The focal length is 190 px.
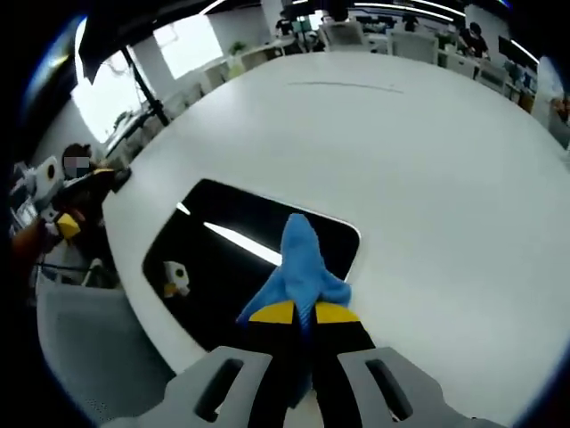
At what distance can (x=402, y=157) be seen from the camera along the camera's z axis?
0.633ft

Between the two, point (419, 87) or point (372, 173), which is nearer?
point (372, 173)

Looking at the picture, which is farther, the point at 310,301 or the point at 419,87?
the point at 419,87

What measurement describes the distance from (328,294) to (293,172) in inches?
5.84

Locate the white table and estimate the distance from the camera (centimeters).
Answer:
(427, 169), 17.5 centimeters

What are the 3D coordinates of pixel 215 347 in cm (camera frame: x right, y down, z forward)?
(-6.5, 10.9, 12.0)

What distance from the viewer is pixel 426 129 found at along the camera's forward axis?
0.704 ft

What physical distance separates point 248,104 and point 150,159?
0.318m

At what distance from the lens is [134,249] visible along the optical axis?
0.217 metres

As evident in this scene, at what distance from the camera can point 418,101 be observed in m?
0.268

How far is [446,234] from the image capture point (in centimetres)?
13.2

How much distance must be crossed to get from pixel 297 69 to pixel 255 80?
0.161 meters

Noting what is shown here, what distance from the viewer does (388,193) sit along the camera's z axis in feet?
0.557

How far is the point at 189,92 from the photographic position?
119.03 inches

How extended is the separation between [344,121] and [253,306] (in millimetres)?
271

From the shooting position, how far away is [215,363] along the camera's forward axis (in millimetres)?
47

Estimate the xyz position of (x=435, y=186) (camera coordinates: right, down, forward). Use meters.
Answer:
(0.156, -0.033, 0.161)

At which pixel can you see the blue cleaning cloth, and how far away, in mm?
[301, 267], 111 mm

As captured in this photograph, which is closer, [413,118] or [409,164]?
[409,164]
